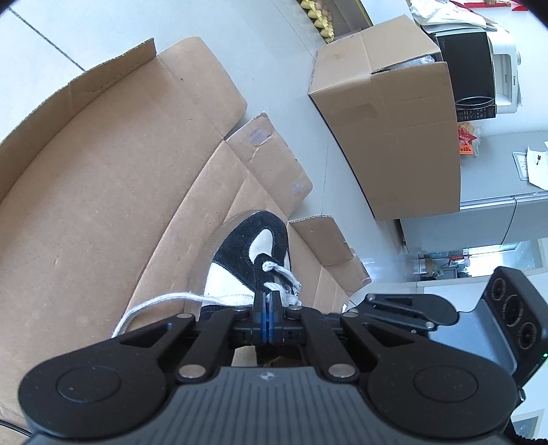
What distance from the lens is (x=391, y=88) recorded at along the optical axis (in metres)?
0.424

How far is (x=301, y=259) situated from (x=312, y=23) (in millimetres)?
889

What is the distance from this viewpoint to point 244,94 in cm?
32.4

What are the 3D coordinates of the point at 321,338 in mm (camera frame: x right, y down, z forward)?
(18, 35, 80)

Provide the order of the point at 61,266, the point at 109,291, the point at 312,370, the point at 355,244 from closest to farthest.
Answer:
the point at 312,370, the point at 61,266, the point at 109,291, the point at 355,244

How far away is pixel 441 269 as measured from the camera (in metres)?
3.332

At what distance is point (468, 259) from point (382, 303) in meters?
4.219

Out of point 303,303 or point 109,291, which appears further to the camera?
point 303,303

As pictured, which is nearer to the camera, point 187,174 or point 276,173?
point 187,174

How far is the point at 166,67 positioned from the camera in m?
0.206

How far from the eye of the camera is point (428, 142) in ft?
1.673

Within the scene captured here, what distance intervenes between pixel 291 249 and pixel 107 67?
319mm

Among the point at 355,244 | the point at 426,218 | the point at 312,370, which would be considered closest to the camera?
the point at 312,370

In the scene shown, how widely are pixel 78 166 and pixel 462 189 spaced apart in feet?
5.144

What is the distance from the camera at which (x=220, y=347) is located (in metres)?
0.075

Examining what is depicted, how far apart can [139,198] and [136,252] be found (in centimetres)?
4.4

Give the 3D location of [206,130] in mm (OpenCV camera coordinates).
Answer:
(-65, -113, 252)

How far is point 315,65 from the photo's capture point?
57.8 centimetres

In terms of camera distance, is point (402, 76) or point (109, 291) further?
point (402, 76)

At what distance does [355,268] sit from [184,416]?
1.561 feet

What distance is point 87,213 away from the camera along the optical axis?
0.151 metres

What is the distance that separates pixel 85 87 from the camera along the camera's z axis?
0.129m

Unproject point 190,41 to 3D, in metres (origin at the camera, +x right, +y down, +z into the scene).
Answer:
(-0.086, -0.219, 0.215)
